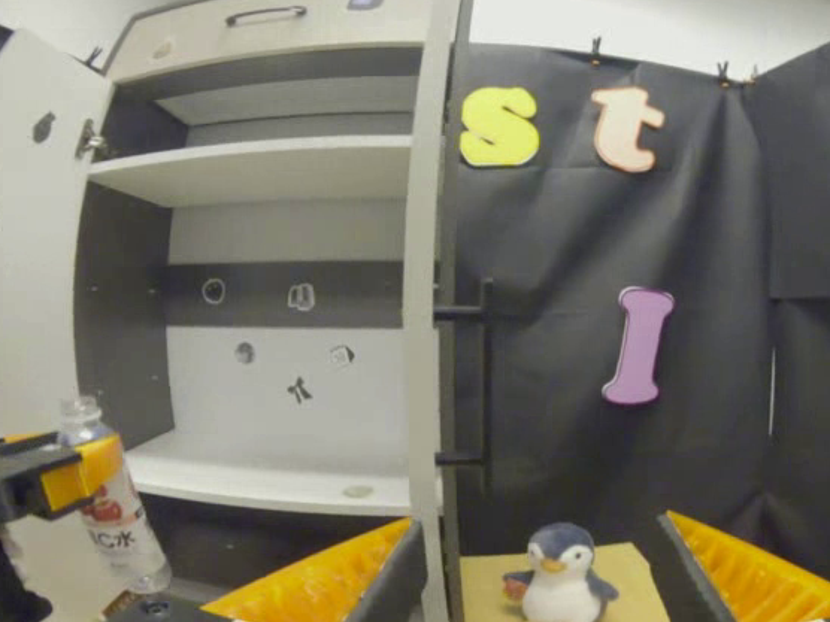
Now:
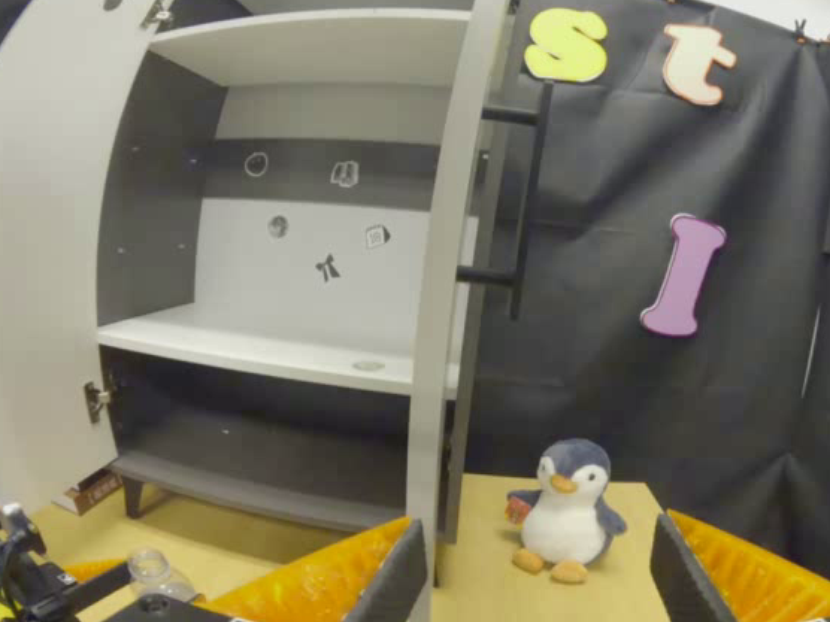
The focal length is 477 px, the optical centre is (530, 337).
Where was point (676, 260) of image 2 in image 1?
[630, 332]
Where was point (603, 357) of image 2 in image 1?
[573, 434]
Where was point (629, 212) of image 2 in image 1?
[578, 291]
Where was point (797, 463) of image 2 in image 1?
[775, 499]
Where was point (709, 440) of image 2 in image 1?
[687, 493]
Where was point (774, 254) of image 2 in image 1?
[722, 310]
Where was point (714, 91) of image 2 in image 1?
[646, 156]
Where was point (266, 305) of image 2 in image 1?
[246, 427]
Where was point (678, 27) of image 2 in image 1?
[604, 92]
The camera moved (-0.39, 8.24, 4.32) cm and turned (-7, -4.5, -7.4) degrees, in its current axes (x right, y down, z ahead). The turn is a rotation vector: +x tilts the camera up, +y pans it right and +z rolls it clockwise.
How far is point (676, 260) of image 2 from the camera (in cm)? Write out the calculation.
Same point in image 1: (630, 332)
Lens distortion: too large to triangulate
Depth ≈ 101.9 cm
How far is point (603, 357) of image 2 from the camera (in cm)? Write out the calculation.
Same point in image 1: (573, 434)
Lens distortion: too large to triangulate
Depth ≈ 104.4 cm
